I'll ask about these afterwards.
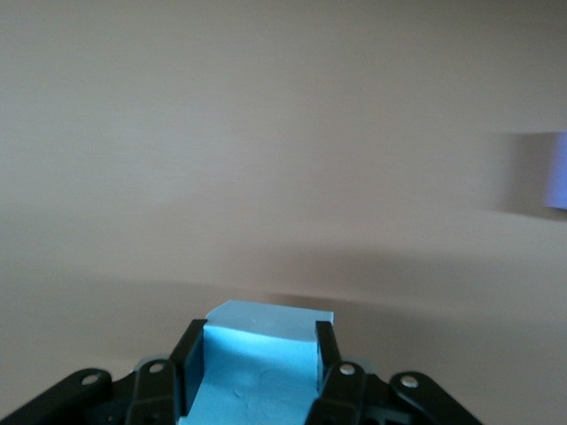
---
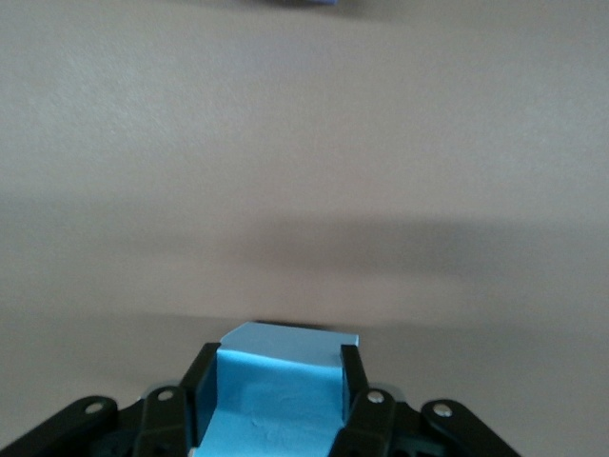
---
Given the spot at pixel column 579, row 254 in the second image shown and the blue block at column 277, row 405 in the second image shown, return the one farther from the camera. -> the spot at pixel column 579, row 254 in the second image shown
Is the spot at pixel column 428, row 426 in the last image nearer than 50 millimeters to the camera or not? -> no
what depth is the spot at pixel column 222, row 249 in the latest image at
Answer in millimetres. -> 197 millimeters
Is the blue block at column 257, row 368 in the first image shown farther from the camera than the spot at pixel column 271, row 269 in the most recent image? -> no
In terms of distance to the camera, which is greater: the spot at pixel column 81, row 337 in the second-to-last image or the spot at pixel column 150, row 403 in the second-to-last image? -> the spot at pixel column 81, row 337 in the second-to-last image
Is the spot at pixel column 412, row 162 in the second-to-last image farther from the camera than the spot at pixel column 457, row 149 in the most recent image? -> yes
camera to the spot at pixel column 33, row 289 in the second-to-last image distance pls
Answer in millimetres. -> 283 millimeters
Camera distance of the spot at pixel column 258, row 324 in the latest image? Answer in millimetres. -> 195 millimeters
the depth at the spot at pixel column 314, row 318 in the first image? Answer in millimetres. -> 173 millimeters
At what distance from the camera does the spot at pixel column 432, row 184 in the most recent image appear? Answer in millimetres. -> 194 millimeters
